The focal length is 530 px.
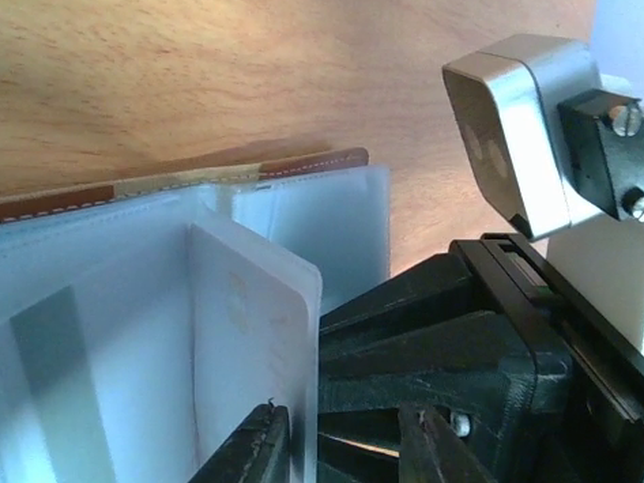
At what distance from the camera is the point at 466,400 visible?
119mm

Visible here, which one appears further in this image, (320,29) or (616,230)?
(320,29)

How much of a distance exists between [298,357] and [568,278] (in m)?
0.092

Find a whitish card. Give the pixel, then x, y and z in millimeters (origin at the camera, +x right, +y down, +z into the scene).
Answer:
[258, 317], at (-12, 15, 102)

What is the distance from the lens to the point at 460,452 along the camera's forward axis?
73mm

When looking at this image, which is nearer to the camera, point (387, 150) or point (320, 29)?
point (320, 29)

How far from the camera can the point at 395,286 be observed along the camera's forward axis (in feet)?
0.506

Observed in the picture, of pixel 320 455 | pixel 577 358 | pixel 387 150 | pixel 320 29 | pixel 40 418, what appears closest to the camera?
pixel 40 418

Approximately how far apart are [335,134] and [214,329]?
0.305 ft

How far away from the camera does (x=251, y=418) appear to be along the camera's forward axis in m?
0.085

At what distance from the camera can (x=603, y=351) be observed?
121mm

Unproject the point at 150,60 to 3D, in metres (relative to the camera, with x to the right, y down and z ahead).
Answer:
(-0.037, -0.040, 0.118)

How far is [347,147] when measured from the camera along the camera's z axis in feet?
0.635

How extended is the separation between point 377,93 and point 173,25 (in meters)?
0.100

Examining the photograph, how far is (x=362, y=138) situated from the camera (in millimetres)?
201

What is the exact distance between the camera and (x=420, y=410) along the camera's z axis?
0.089 m

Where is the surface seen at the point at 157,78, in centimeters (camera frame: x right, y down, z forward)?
(-3.7, -3.7, 12.0)

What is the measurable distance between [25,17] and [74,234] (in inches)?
1.54
